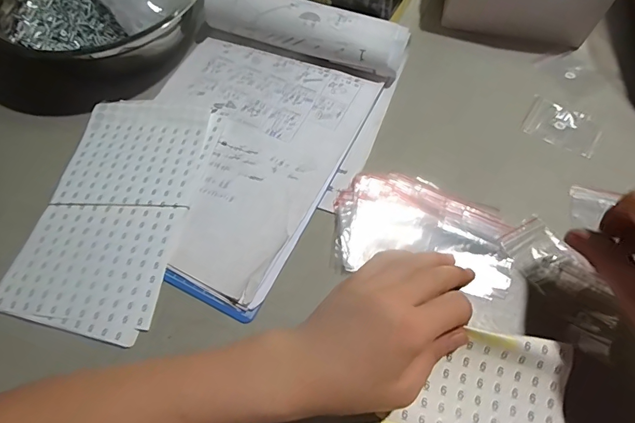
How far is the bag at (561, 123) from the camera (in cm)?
40.5
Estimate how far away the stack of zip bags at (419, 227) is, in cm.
34.0
